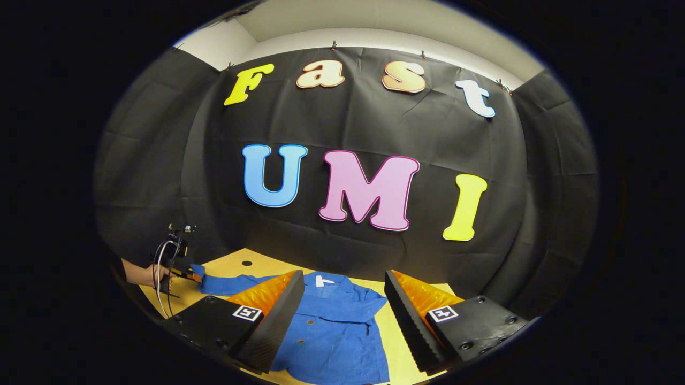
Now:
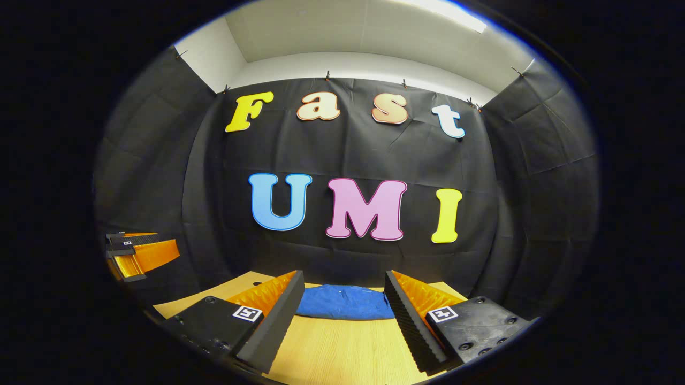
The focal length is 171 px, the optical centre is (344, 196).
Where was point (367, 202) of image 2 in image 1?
[368, 181]
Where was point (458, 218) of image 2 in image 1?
[478, 213]
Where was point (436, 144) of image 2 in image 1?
[460, 120]
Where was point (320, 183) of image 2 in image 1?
[316, 155]
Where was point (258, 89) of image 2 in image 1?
[260, 63]
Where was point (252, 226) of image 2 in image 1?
[245, 201]
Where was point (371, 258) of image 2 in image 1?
[369, 247]
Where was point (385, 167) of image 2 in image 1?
[393, 140]
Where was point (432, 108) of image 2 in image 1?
[456, 81]
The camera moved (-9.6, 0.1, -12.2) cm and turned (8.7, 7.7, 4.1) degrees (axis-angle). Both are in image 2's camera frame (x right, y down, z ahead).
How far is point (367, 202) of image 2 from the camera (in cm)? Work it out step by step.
Match in image 1: (368, 181)
Lens distortion: small
Corrected for the turn = (368, 181) rotated by (-8.7, -7.7, -4.1) degrees = (345, 206)
Parallax in x = 345 - 367 = -22 px
Pixels from centre = 345 - 344 = 1 px
Depth = (focal length × move right - pixels from centre × move ahead) / parallax = (171 × (-9.6) - 1 × (-12.2)) / (-22) = (-1641.6 - (-12.2)) / (-22) = -1629.4 / (-22) = 74.1 cm
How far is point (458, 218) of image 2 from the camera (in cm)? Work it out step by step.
Match in image 1: (478, 213)
Lens distortion: too large to triangulate
Estimated depth ≈ 73.0 cm
